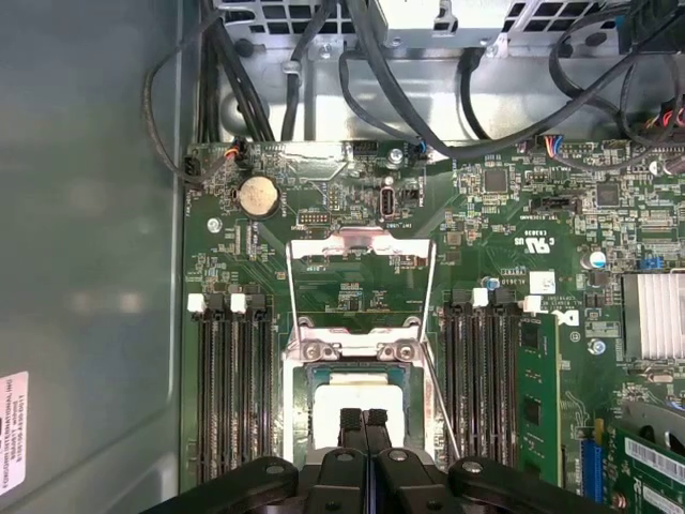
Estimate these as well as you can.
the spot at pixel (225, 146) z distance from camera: 22.4 centimetres
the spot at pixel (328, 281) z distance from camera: 21.8 centimetres
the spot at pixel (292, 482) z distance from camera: 9.9 centimetres
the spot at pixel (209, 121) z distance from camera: 23.8 centimetres
